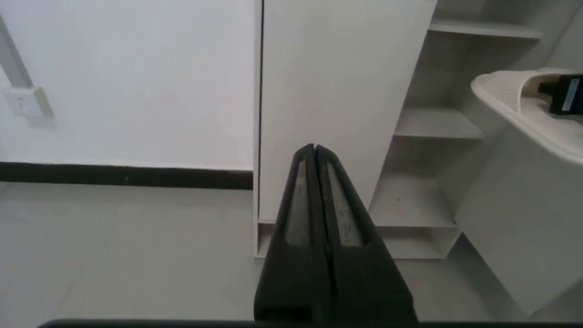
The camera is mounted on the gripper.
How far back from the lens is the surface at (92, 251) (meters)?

It's about 0.658 m away.

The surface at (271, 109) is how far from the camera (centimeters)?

The camera is 46.1 cm from the surface at (271, 109).

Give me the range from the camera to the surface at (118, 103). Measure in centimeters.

That's 68.7 cm.

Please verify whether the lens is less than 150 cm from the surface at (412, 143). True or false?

True.

